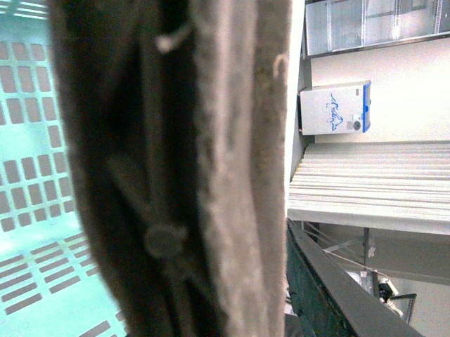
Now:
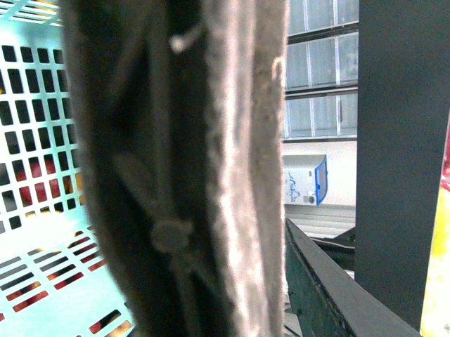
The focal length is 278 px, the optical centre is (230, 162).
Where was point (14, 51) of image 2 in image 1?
[6, 47]
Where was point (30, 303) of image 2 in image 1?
[27, 304]
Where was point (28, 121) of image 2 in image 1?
[23, 119]
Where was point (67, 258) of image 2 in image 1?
[68, 260]
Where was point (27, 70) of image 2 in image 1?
[20, 67]
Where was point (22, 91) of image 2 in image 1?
[14, 90]
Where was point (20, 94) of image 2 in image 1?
[12, 93]
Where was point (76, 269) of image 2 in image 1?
[74, 273]
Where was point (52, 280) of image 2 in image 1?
[48, 283]
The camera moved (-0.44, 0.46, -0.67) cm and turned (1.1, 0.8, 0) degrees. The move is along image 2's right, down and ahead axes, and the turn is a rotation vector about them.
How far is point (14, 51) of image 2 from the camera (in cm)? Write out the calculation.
Match in image 1: (6, 47)
Lens distortion: too large to triangulate
Estimated depth: about 24.4 cm
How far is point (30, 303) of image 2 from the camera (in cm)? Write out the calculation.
Match in image 1: (27, 304)
Lens distortion: too large to triangulate
Estimated depth: about 23.0 cm
